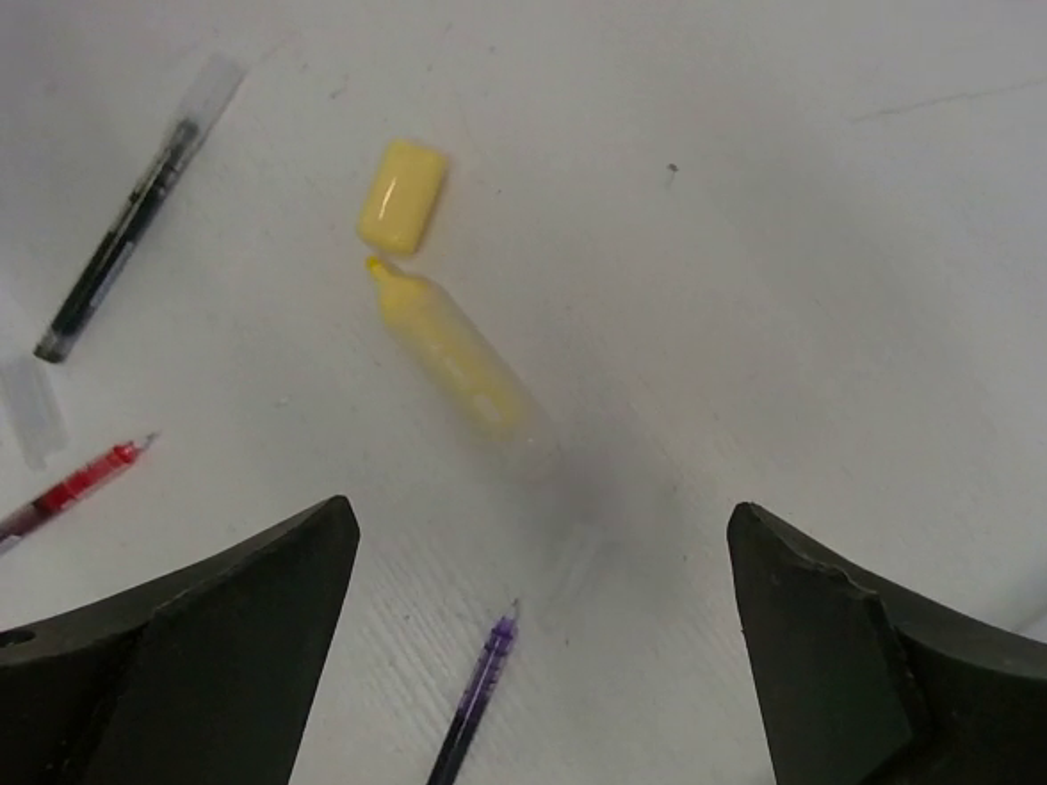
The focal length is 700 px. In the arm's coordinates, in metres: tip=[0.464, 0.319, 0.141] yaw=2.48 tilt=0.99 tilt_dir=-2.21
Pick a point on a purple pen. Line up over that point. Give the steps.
Purple pen: at (501, 639)
Where the gripper would land: (561, 513)
Gap right in the image ≈ -0.022 m
Gap up in the image ≈ -0.047 m
Image right, in the arm's axes = (cos(yaw), sin(yaw)) = (cos(2.48), sin(2.48)) = (-0.789, 0.614)
Image up, in the arm's axes = (-sin(yaw), cos(yaw)) = (-0.614, -0.789)
Move = gap right × image right + gap up × image up = -0.022 × (-0.789, 0.614) + (-0.047) × (-0.614, -0.789) = (0.046, 0.024) m
New position = tip + move = (0.464, 0.319) + (0.046, 0.024) = (0.510, 0.343) m
Length of the move = √(0.046² + 0.024²) = 0.052 m
Already lined up (within 0.02 m)? 0.052 ≥ 0.02, so no
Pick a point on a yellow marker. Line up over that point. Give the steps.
Yellow marker: at (410, 177)
Where the gripper would land: (561, 513)
Gap right in the image ≈ -0.058 m
Gap up in the image ≈ 0.125 m
Image right, in the arm's axes = (cos(yaw), sin(yaw)) = (cos(2.48), sin(2.48)) = (-0.789, 0.614)
Image up, in the arm's axes = (-sin(yaw), cos(yaw)) = (-0.614, -0.789)
Move = gap right × image right + gap up × image up = -0.058 × (-0.789, 0.614) + 0.125 × (-0.614, -0.789) = (-0.031, -0.134) m
New position = tip + move = (0.464, 0.319) + (-0.031, -0.134) = (0.433, 0.185) m
Length of the move = √((-0.031)² + (-0.134)²) = 0.138 m
Already lined up (within 0.02 m)? 0.138 ≥ 0.02, so no
